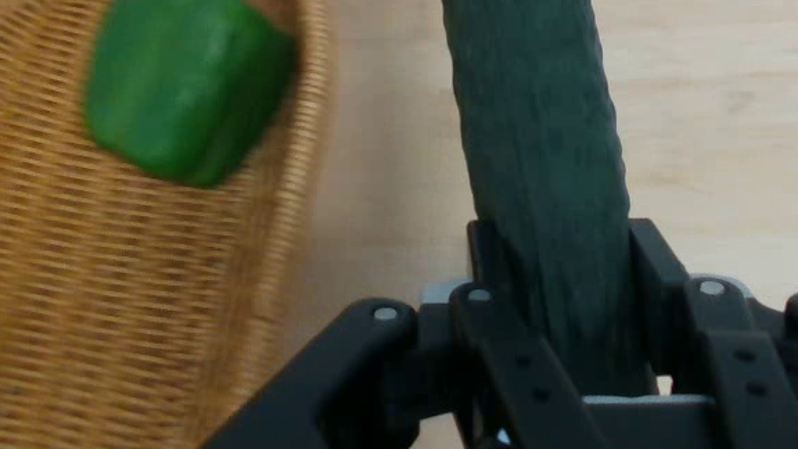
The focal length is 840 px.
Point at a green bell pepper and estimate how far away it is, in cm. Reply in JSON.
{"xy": [184, 87], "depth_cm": 31.2}
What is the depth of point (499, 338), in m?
0.126
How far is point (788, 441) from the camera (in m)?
0.098
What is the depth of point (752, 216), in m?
0.342
